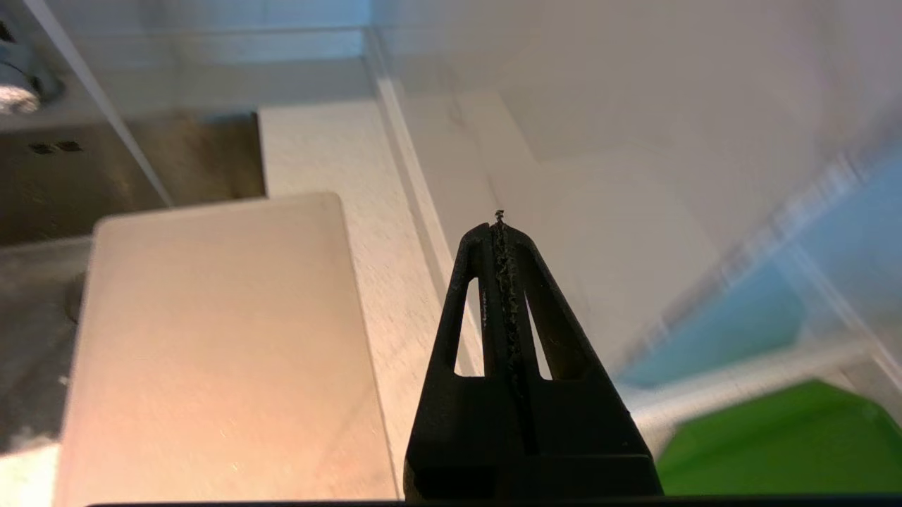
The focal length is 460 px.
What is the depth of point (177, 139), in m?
0.618
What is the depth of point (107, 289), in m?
0.423
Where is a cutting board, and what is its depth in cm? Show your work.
Position in the image: (220, 339)
Edges: (75, 353), (367, 345)
Apparent span = √((367 - 75)² + (353 - 345)²) = 292 px
True span ≈ 24.6 cm
Depth = focal length × true span / apparent span = 460 × 24.6 / 292 = 38.8 cm
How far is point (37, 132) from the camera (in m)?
0.555
